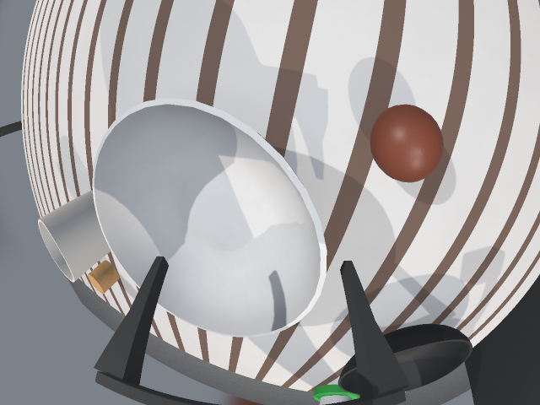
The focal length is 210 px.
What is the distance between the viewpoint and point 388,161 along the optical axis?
0.090m

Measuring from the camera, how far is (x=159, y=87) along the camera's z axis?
137mm

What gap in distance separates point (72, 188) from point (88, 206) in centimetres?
10.8

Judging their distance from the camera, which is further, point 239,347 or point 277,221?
point 239,347

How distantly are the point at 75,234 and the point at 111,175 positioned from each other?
10.8cm

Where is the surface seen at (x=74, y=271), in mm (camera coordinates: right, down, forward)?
(-213, 75, 153)

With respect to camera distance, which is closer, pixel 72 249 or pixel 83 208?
pixel 72 249

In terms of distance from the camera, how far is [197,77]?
128 millimetres

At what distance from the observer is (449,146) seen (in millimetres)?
104

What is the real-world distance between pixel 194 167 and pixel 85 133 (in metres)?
0.176

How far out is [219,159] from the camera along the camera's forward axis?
14.4 centimetres

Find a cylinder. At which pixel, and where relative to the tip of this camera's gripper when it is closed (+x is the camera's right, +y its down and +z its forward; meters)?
(103, 277), offset (-0.254, 0.084, 0.139)

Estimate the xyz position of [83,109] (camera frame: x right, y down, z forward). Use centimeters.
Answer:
(-22.2, -11.1, 16.5)

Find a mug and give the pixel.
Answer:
(74,236)

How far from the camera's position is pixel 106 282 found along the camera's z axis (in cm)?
25.1

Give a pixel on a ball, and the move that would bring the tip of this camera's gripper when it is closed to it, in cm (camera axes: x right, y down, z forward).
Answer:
(407, 143), offset (7.2, -6.1, -3.0)

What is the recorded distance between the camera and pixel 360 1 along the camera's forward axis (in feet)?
0.267

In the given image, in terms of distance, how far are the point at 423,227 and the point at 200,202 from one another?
0.177m

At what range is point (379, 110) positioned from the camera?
0.362ft

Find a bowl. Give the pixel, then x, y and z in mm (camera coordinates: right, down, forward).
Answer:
[209, 218], at (-50, 13, 169)

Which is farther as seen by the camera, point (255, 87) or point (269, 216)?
point (269, 216)
